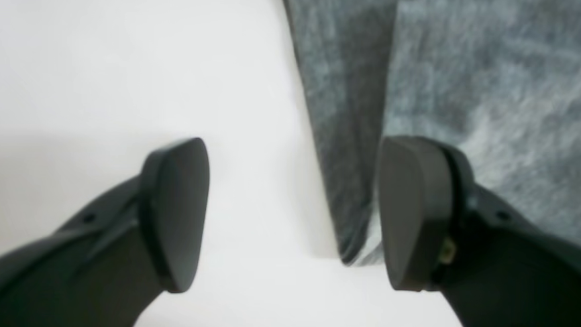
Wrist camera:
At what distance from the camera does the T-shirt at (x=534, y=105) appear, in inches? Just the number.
6.3
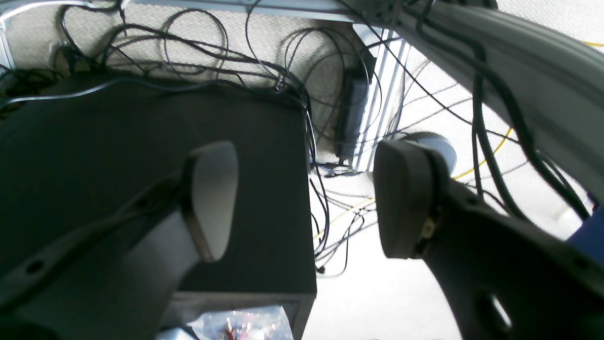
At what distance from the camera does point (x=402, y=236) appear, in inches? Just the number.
3.2
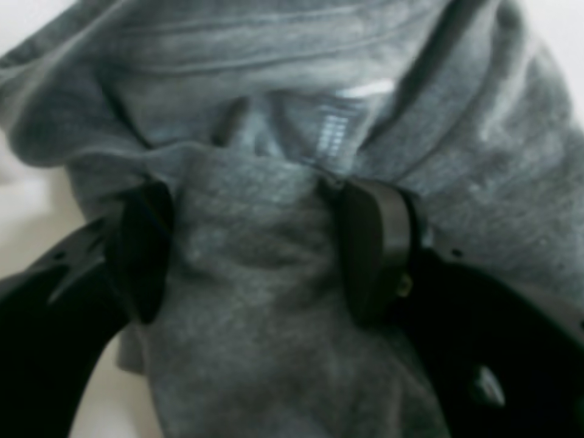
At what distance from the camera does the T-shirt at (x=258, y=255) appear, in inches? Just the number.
4.0
